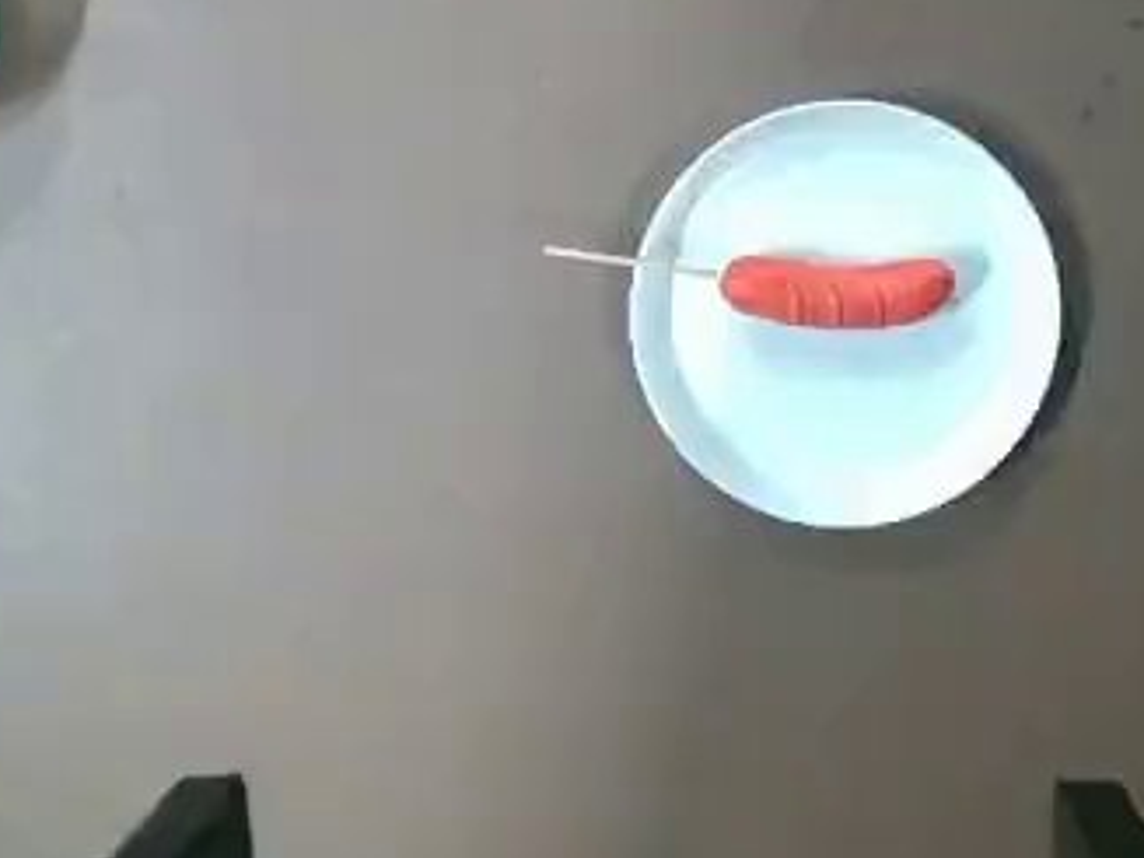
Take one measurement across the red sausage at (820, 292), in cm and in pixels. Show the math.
True size ~ 9.6 cm
Edge pixels: (722, 290), (949, 295)
Apparent size = sqrt((949 - 722)**2 + (295 - 290)**2) = 227 px
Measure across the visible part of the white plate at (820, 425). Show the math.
True size ~ 18.4 cm
Edge pixels: (844, 103), (844, 527)
Apparent size = 527 - 103 = 424 px
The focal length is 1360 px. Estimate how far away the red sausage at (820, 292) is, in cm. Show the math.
Distance = focal length * true size / apparent size = 1360 * 9.6 / 227 = 57.5 cm
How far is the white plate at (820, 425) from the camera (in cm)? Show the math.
Distance = focal length * true size / apparent size = 1360 * 18.4 / 424 = 59.0 cm
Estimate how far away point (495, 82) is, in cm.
59.5
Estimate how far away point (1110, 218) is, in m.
0.590
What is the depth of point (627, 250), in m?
0.601
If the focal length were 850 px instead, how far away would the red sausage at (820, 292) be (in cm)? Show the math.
Distance = focal length * true size / apparent size = 850 * 9.6 / 227 = 35.9 cm
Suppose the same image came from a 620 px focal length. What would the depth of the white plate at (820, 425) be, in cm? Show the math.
Distance = focal length * true size / apparent size = 620 * 18.4 / 424 = 26.9 cm
